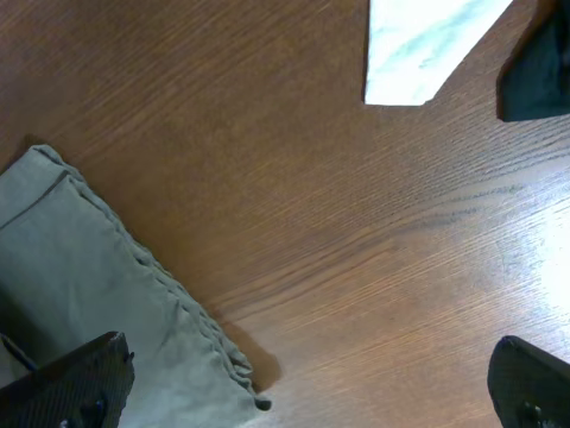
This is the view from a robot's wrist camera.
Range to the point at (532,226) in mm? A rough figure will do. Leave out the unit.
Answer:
264
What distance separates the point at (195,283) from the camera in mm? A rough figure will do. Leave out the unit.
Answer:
330
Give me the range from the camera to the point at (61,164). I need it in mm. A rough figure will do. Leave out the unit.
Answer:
313
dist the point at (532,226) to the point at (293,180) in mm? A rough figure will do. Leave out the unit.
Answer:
175
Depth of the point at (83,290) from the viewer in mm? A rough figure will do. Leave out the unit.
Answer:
353
